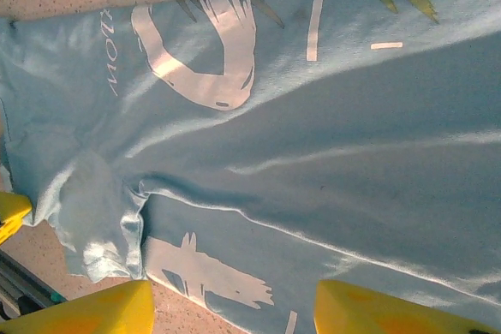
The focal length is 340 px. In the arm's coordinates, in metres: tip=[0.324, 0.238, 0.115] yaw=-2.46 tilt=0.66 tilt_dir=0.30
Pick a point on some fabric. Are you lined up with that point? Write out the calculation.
Fabric: pixel (300, 135)
Where the gripper would land if lowered straight down: (348, 199)
Gap right in the picture: about -0.027 m
Gap up in the picture: about 0.031 m
Picture right, in the arm's axes = (cos(yaw), sin(yaw)) = (cos(-2.46), sin(-2.46)) = (-0.777, -0.630)
Picture up, in the arm's axes = (-sin(yaw), cos(yaw)) = (0.630, -0.777)
Move = gap right * picture right + gap up * picture up = -0.027 * (-0.777, -0.630) + 0.031 * (0.630, -0.777) = (0.041, -0.007) m
Target = tip + move = (0.324, 0.238) + (0.041, -0.007) = (0.365, 0.231) m
Length of the move = sqrt(0.041^2 + (-0.007)^2) = 0.042 m
Lined up (within 0.02 m)? 0.042 >= 0.02, so no
